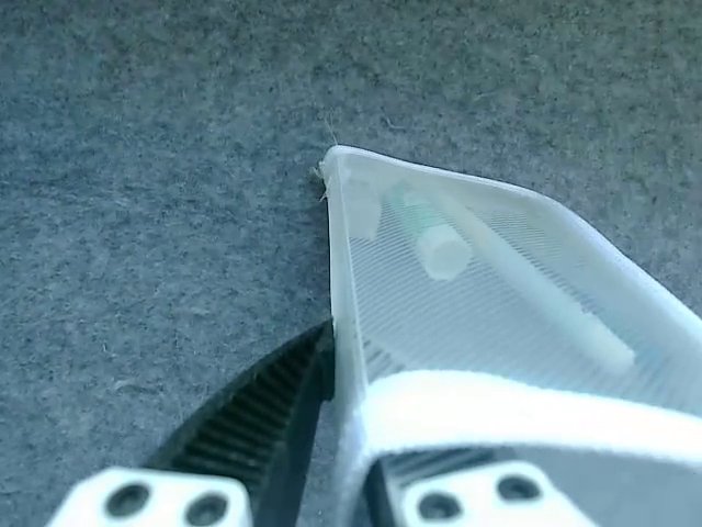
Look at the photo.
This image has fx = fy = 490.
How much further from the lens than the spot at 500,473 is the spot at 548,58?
Approximately 22.0 centimetres

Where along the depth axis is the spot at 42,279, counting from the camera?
Approximately 25.9 centimetres

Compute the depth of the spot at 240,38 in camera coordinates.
Approximately 28.3 centimetres

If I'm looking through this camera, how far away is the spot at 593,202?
Approximately 28.9 centimetres

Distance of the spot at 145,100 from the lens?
Approximately 27.4 centimetres

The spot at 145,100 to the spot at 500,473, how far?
Approximately 27.0 centimetres

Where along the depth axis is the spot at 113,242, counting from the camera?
Approximately 26.4 centimetres

